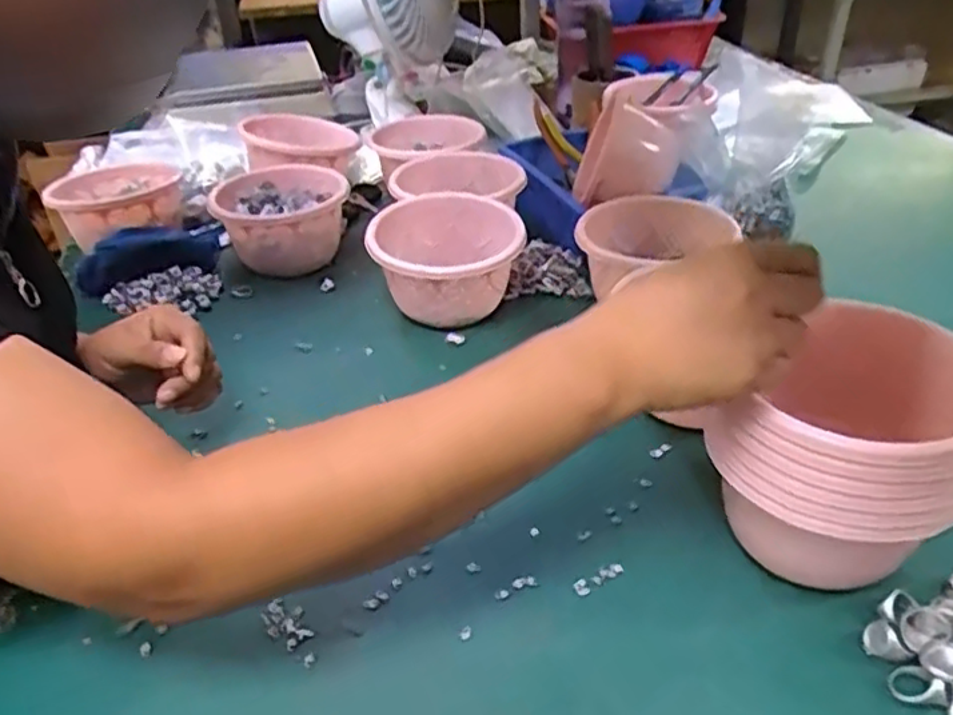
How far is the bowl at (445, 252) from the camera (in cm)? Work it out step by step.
Edge pixels: (364, 241), (526, 241)
Physical size ~ 15.9 cm
Size in pixels = 526 - 364 = 162 px
Focal length ~ 770 px
Distance = focal length * physical size / size in pixels = 770 * 15.9 / 162 = 75.6 cm
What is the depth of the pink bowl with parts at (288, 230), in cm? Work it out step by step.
Edge pixels: (208, 197), (348, 197)
Physical size ~ 15.6 cm
Size in pixels = 348 - 208 = 140 px
Distance = focal length * physical size / size in pixels = 770 * 15.6 / 140 = 85.8 cm
